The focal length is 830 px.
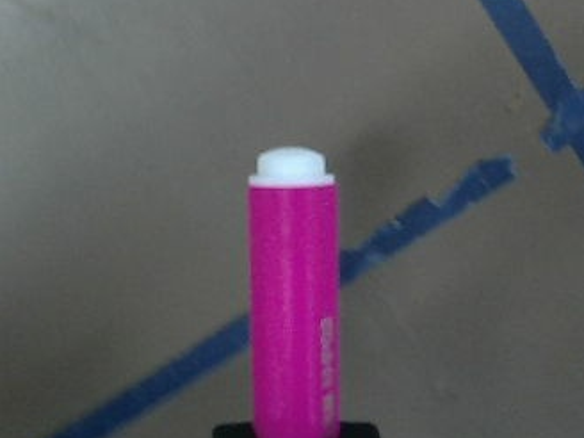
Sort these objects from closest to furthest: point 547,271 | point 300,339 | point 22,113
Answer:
point 300,339, point 22,113, point 547,271

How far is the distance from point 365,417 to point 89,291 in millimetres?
91

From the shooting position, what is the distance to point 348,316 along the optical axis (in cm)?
24.7

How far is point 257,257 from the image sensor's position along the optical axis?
15.2cm

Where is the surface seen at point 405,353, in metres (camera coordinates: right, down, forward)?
(0.033, 0.040, 0.251)

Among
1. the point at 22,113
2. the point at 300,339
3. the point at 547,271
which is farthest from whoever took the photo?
the point at 547,271

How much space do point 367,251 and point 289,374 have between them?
0.099 meters

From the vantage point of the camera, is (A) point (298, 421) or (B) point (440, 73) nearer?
(A) point (298, 421)

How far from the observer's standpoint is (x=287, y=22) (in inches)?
8.94

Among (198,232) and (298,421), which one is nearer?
(298,421)

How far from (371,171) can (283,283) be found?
9.6 centimetres

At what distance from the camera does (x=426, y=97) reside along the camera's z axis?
0.235 metres

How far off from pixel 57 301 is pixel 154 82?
0.070 m

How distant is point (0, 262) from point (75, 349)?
3.4cm

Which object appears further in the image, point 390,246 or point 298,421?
point 390,246

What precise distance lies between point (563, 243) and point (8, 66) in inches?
6.57

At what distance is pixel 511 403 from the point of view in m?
0.257

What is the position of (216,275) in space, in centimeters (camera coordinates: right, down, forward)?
(-2.2, 1.6, 24.1)

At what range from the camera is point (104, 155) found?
231mm

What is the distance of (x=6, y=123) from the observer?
226mm

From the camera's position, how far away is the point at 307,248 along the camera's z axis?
0.486ft

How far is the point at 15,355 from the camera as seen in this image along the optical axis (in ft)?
0.790

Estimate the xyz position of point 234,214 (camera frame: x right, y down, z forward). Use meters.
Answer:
(-0.017, -0.001, 0.237)
